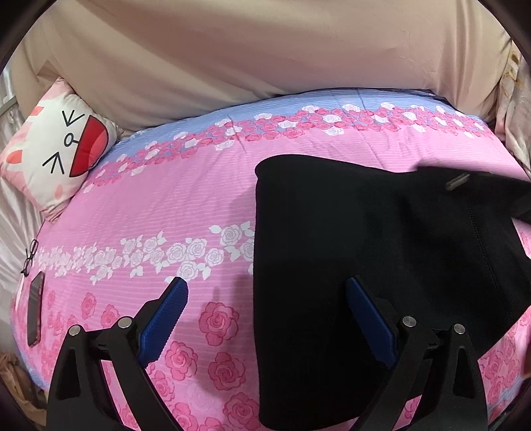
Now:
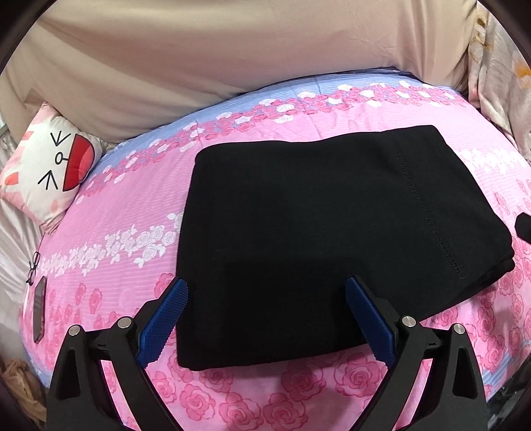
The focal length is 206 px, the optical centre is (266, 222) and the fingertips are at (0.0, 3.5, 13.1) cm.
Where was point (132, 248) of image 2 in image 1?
[161, 262]
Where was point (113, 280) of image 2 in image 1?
[135, 299]
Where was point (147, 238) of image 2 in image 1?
[182, 252]
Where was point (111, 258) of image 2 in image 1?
[130, 269]
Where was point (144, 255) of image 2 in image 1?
[180, 274]
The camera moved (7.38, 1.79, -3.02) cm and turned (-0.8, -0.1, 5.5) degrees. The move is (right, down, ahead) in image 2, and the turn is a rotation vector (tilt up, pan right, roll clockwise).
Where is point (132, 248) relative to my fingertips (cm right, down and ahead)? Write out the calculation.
Match in image 1: (161, 262)
Lens distortion: too large to triangulate
Depth ≈ 24.8 cm
Right of the camera ≈ -19.1 cm
Down from the camera ≈ 3.8 cm
From the fingertips = (right, down, depth) − fingertips = (-19.1, 3.8, 24.8) − (0.0, 3.5, 13.1) = (-19.1, 0.3, 11.7) cm
Between the fingers? no
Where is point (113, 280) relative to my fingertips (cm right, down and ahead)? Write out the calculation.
Match in image 1: (135, 299)
Lens distortion: too large to triangulate
Depth ≈ 22.1 cm
Right of the camera ≈ -21.2 cm
Down from the camera ≈ 8.2 cm
From the fingertips = (right, down, depth) − fingertips = (-21.2, 8.2, 22.1) − (0.0, 3.5, 13.1) = (-21.2, 4.7, 9.0) cm
Between the fingers? no
